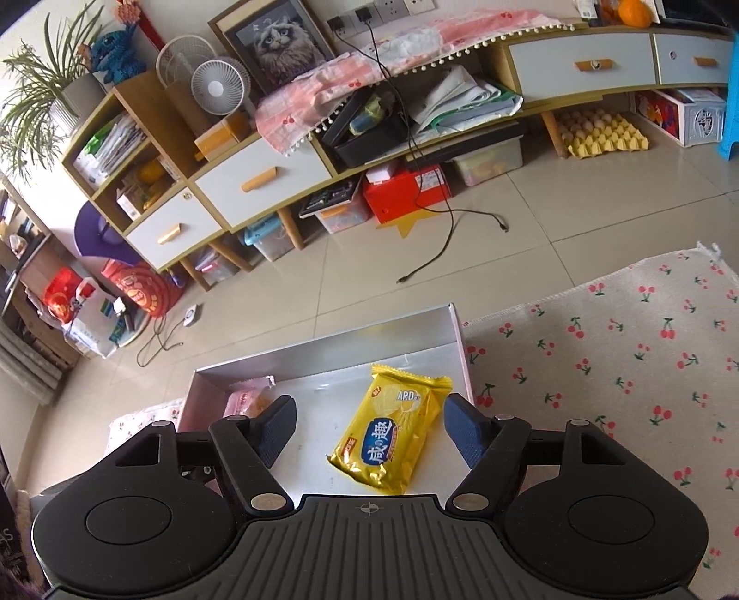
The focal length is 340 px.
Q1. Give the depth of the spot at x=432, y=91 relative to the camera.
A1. Approximately 29.0 inches.

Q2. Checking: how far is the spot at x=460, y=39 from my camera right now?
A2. It's roughly 22.8 inches from the lens.

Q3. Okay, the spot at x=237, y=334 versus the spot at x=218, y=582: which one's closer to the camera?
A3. That would be the spot at x=218, y=582.

